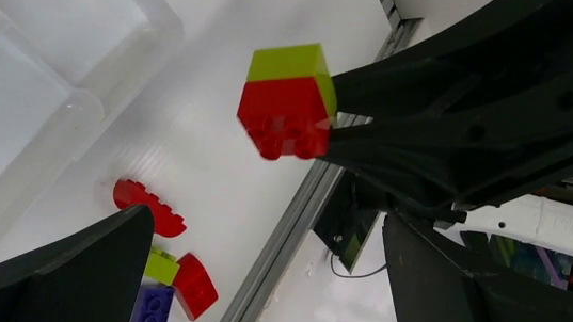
Operator: To focus on the blue-purple brick at column 155, row 299 instead of the lime green brick at column 302, row 61, should a photographer set the lens farther or nearer?
Robot: Farther.
Operator: To crop this photo so the lime green brick at column 302, row 61 stays in but the blue-purple brick at column 155, row 299 is cut off, which side should I trim from, right or left?
Robot: Left.
Operator: If the items were listed from top to bottom as they appear in the image, would the lime green brick at column 302, row 61 come before the blue-purple brick at column 155, row 299?
Robot: Yes.
Operator: To list the lime green brick at column 302, row 61 ahead of the blue-purple brick at column 155, row 299 when naming things across the image from one edge to the other, which edge, left or right, do you begin at?
Robot: Right.
Operator: Flicking between left and right images of a stereo camera here, which would appear to jump less: the blue-purple brick at column 155, row 299 or the lime green brick at column 302, row 61?
Robot: The blue-purple brick.
Operator: If your eyes travel down the frame, which of the blue-purple brick at column 155, row 299 or the lime green brick at column 302, row 61 is the final one they meet?
Robot: The blue-purple brick.
